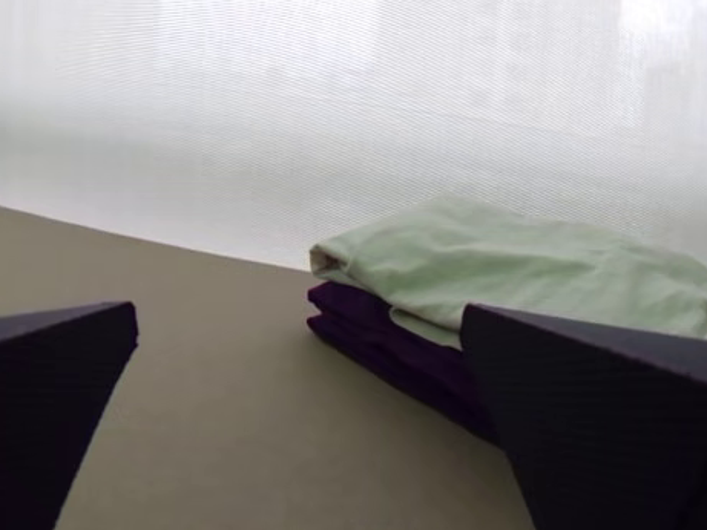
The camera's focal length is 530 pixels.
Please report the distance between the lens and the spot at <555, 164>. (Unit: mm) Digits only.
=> 588
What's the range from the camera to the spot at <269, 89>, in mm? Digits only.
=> 593
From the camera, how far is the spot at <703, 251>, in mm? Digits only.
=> 602
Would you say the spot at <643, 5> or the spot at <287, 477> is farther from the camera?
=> spot at <643, 5>
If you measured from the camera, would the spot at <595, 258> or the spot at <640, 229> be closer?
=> spot at <595, 258>
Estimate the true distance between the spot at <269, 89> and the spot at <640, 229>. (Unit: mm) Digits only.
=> 497
